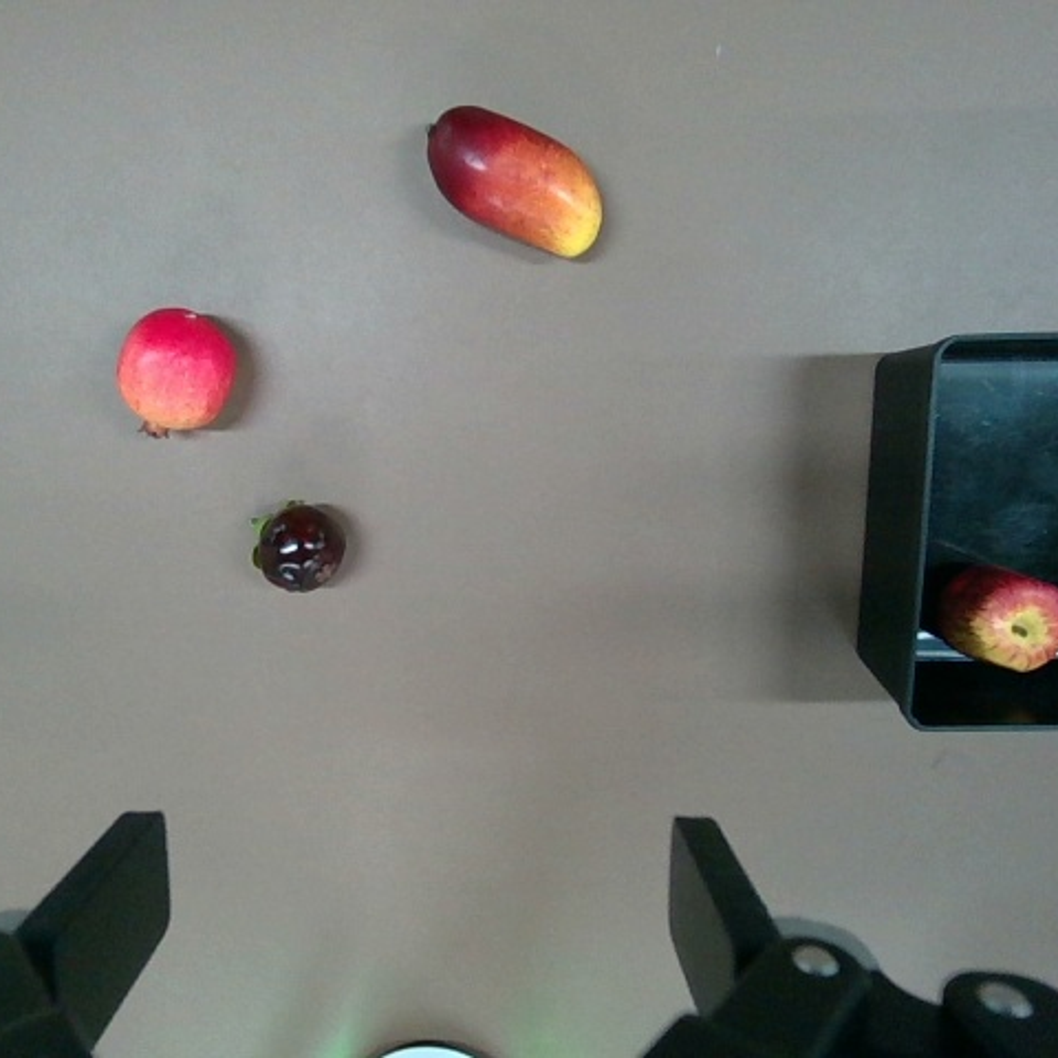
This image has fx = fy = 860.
[request] Before I do anything, I need to know how wide the dark berry at column 300, row 545 is. [centimetres]
[reply] 5.8 cm or so.
